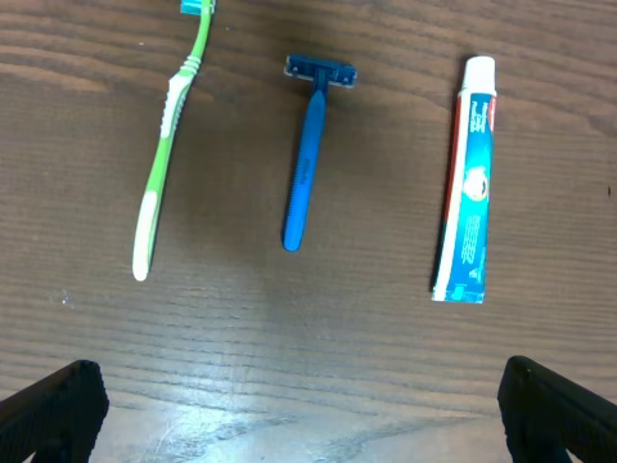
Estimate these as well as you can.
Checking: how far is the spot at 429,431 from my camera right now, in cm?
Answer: Roughly 25.0 centimetres.
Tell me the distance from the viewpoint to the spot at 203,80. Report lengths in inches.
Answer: Roughly 9.6 inches from the viewpoint.
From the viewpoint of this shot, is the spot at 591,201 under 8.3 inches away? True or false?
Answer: false
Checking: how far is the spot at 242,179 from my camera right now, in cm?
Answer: The spot at 242,179 sits about 24.4 centimetres away.
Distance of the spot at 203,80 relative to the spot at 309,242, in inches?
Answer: Approximately 4.5 inches.
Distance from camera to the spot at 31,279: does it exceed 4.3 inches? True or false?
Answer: true
